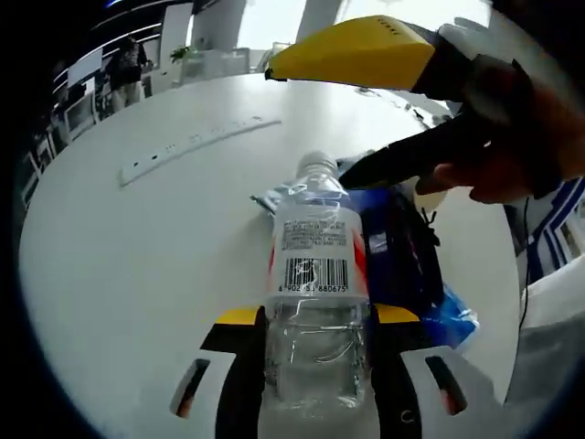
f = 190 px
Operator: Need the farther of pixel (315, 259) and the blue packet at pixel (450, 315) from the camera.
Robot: The blue packet at pixel (450, 315)
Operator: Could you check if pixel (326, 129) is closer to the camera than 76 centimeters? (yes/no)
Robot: Yes
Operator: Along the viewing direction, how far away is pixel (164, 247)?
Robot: 13 centimeters
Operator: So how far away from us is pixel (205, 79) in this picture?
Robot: 115 centimeters
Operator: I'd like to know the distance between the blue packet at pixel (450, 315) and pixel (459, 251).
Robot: 12 centimeters
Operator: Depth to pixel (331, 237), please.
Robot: 9 centimeters
